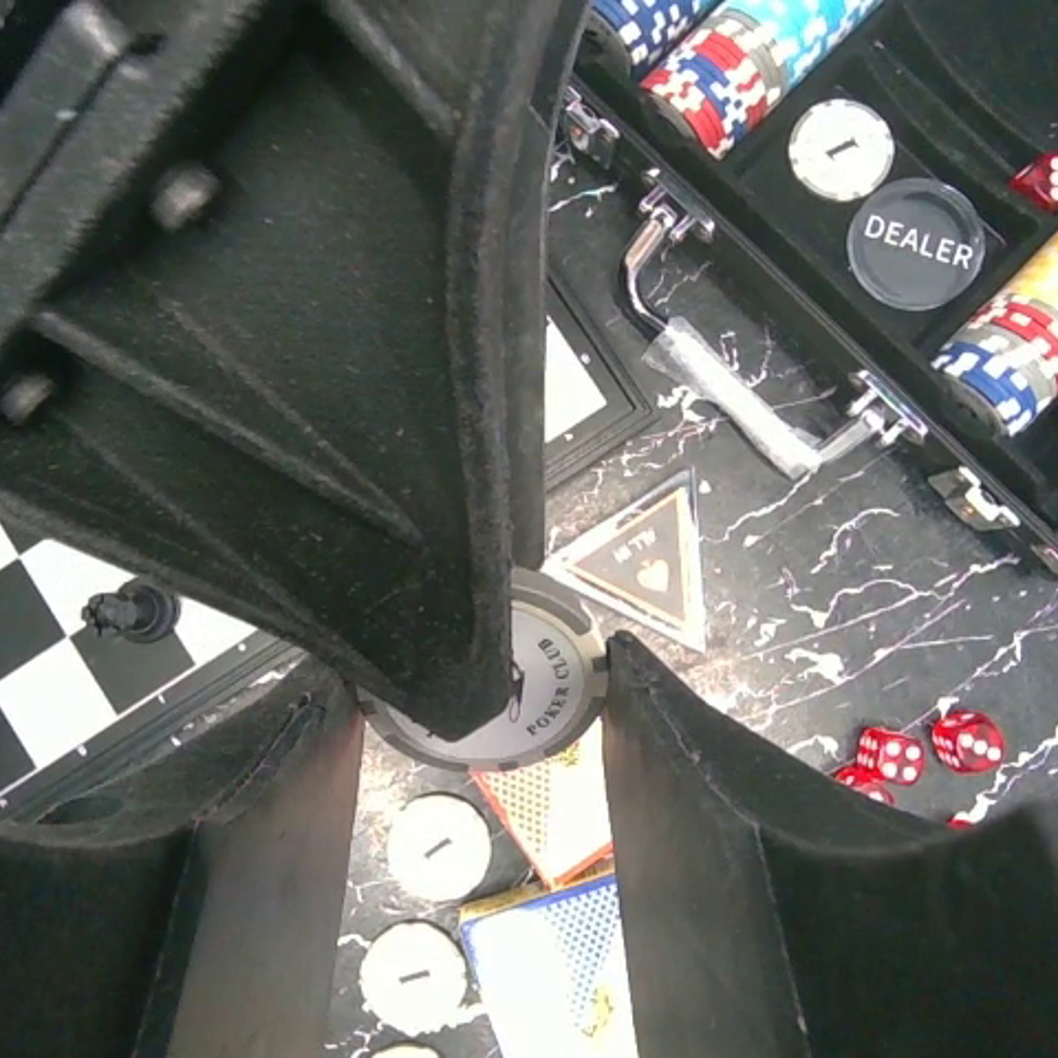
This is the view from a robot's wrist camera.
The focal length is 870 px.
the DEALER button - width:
50 millimetres
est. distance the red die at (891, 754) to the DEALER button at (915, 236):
194 millimetres
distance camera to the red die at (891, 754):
310 millimetres
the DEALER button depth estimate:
325 millimetres
